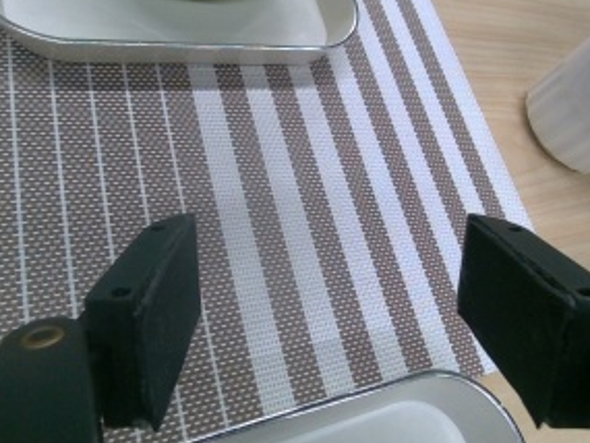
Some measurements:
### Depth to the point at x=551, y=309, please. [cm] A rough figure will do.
7 centimeters

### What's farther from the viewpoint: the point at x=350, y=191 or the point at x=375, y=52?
the point at x=375, y=52

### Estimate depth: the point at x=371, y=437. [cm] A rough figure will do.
15 centimeters

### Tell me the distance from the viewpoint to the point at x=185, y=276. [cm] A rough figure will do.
9 centimeters

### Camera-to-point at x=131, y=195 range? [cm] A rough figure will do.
15 centimeters

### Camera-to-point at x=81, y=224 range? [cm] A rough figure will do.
14 centimeters

